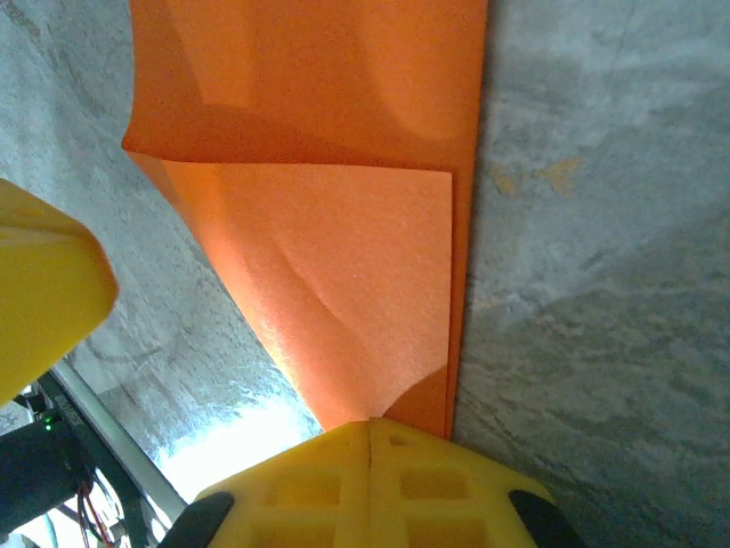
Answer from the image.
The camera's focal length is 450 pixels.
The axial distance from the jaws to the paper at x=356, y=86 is 0.3 in.
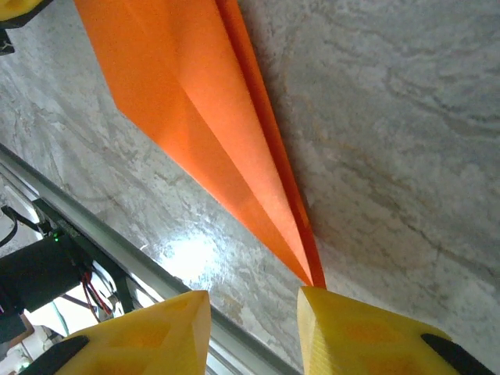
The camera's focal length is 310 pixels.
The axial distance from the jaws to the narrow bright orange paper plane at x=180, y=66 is 1.8 in.
